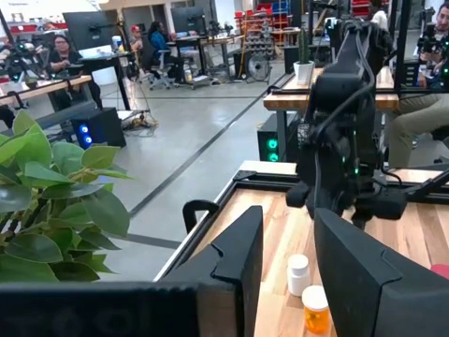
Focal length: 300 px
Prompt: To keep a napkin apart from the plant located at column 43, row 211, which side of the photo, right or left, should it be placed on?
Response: Right

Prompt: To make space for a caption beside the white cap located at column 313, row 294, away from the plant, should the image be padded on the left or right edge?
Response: Right

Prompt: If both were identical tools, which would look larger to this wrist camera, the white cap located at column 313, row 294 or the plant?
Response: The plant

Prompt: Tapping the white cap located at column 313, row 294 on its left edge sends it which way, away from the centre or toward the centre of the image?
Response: Away from the centre

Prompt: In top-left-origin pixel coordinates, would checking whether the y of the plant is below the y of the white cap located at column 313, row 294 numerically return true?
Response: Yes

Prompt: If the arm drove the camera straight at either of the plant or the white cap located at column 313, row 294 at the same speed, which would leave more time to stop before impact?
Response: The white cap

